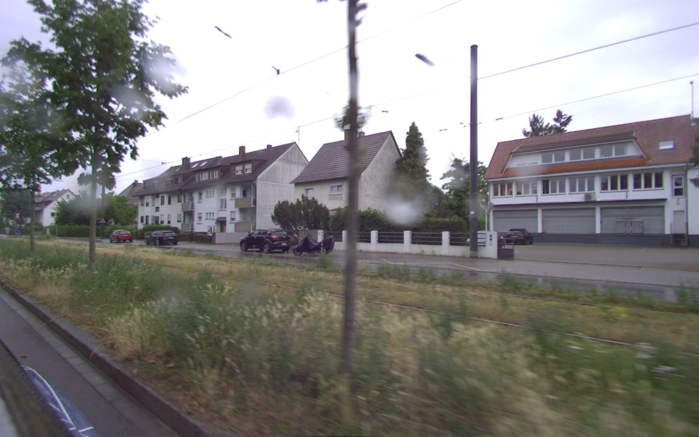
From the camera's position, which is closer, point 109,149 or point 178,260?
point 109,149

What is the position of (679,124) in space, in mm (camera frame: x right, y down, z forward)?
(32772, -8817, 35459)

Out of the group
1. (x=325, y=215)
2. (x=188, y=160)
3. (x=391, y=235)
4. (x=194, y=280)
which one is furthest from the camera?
(x=188, y=160)

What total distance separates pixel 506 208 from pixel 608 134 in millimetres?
12621

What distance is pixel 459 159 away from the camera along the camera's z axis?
2113 cm

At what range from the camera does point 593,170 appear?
36.6 metres

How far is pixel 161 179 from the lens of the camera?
189ft

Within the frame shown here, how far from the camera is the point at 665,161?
33163 millimetres

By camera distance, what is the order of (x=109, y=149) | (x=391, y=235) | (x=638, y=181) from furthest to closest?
(x=638, y=181) > (x=391, y=235) > (x=109, y=149)

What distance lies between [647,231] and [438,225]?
87.4ft

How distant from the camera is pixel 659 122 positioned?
3693cm

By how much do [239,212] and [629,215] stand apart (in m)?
40.9

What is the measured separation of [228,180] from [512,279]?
4031 centimetres

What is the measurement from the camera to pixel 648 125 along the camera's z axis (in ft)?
123

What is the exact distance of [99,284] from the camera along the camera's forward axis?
6807 millimetres

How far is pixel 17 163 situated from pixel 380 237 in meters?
18.1

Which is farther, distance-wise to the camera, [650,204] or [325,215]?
[650,204]

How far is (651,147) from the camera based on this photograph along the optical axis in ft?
115

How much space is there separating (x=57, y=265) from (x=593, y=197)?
42.7 metres

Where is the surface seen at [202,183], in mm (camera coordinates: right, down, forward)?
(-19035, -4436, 48915)

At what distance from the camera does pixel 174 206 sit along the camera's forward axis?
52.9 m

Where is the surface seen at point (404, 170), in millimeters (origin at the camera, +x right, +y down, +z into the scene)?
(5860, -4336, 35117)

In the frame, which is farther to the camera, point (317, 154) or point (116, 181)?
point (317, 154)
